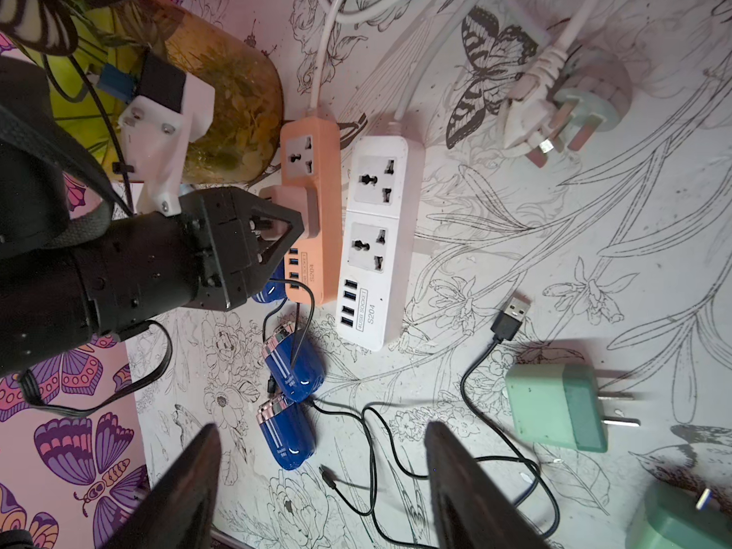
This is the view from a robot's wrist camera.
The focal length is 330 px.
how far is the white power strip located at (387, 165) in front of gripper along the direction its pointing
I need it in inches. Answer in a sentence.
The gripper's remaining advance to be level with the white power strip located at (387, 165) is 7.5 inches.

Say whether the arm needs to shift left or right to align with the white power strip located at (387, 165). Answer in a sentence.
The white power strip located at (387, 165) is positioned to the gripper's right.

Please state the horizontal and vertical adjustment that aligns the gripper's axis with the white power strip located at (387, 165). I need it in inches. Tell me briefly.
It's 1.9 inches right and 1.2 inches up.

